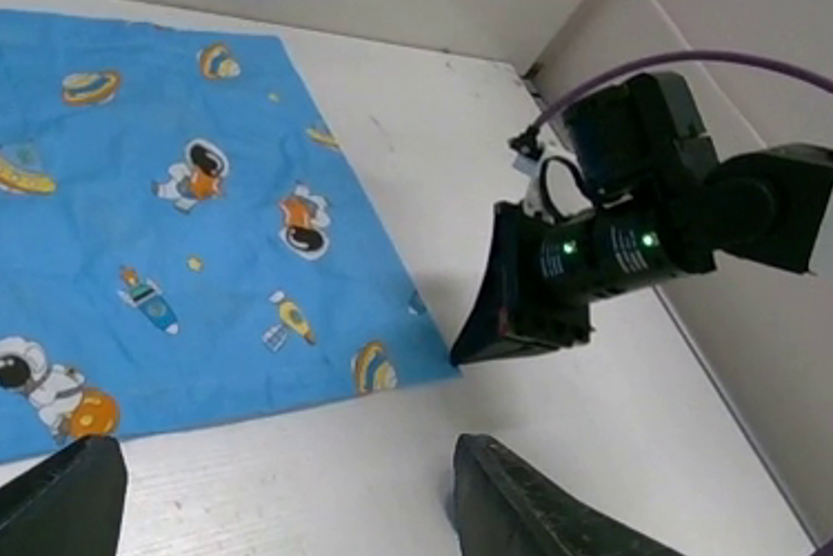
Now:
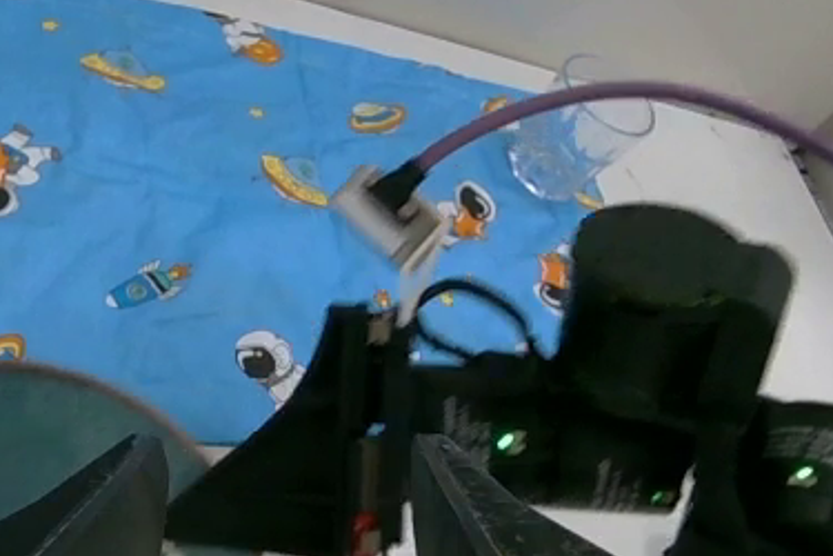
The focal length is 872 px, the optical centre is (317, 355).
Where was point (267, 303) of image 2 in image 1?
[9, 308]
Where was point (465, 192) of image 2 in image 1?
[195, 150]
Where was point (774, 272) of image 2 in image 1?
moved
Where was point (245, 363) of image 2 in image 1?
out of view
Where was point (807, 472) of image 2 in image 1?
moved
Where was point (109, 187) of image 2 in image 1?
out of view
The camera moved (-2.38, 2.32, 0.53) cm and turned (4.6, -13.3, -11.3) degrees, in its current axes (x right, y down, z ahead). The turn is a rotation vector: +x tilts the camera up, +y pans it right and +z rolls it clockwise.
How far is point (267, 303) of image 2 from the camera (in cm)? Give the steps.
In image 1: (9, 308)
Lens distortion: small
Corrected for the turn = (9, 308) rotated by (-4.6, 13.3, 11.3) degrees = (230, 342)
Parallax in y = 342 − 303 = 39 px
Pixels from centre = 342 − 355 = -13 px
Depth = (focal length × move down − pixels from centre × move ahead) / parallax = (872 × 2.32 − (-13) × 0.53) / 39 = (2023.04 − (-6.89)) / 39 = 2029.93 / 39 = 52.0 cm
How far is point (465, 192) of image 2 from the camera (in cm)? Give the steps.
In image 1: (195, 150)
Lens distortion: small
Corrected for the turn = (195, 150) rotated by (-4.6, 13.3, 11.3) degrees = (433, 223)
Parallax in x = 433 − 465 = -32 px
Pixels from centre = 433 − 317 = 116 px
Depth = (focal length × move right − pixels from centre × move ahead) / parallax = (872 × (-2.38) − 116 × 0.53) / (-32) = (-2075.36 − 61.48) / (-32) = -2136.84 / (-32) = 66.8 cm
